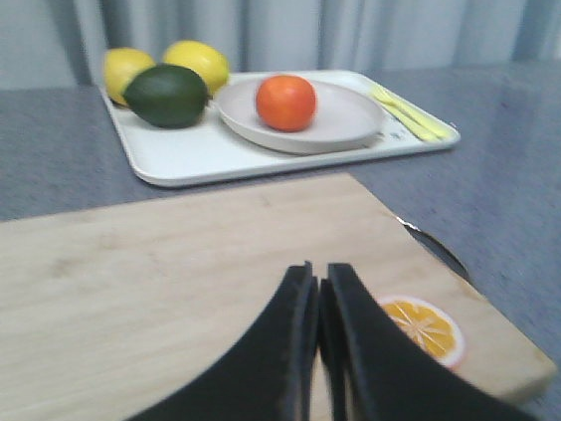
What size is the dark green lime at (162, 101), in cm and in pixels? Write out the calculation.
Physical span ≈ 6.8 cm
Opposite edges: (152, 124), (180, 67)
Apparent span = √((180 - 152)² + (124 - 67)²) = 64 px
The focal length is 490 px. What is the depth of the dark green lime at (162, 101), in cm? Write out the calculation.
Distance from the camera = focal length · physical span / apparent span = 490 · 6.8 / 64 = 52.1 cm
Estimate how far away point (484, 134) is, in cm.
64.2
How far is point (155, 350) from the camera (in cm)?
26.6
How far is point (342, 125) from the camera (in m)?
0.603
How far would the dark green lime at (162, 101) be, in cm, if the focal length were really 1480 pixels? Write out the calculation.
Distance from the camera = focal length · physical span / apparent span = 1480 · 6.8 / 64 = 157.2 cm
